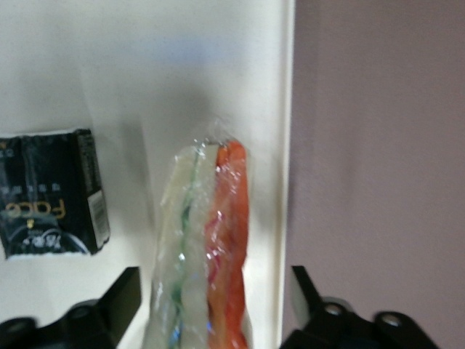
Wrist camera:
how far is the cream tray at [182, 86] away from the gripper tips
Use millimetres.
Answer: 111 mm away.
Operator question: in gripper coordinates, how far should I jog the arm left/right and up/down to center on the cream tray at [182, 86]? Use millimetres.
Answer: Go 23 mm to the left and 104 mm up.
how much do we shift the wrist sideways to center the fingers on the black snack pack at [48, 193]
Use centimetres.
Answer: It comes to 9.4 cm to the left.
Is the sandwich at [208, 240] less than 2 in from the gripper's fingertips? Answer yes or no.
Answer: Yes.
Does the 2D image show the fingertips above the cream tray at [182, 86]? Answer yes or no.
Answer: No.
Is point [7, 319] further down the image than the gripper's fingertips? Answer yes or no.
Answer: Yes.
